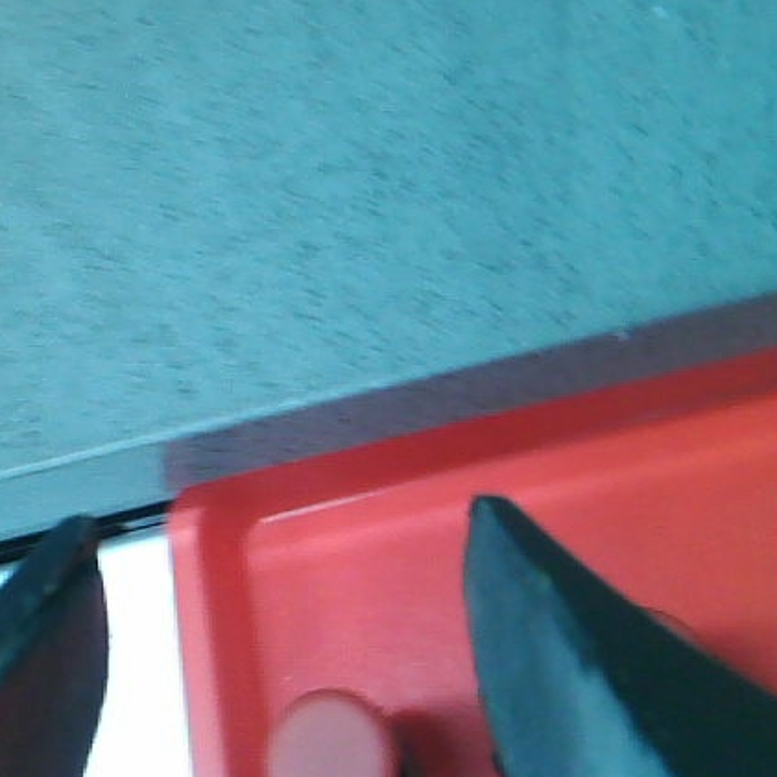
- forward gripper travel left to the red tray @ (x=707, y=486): 20.0 cm
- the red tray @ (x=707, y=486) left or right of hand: right
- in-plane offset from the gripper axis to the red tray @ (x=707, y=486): right by 15.6 cm / down by 10.3 cm
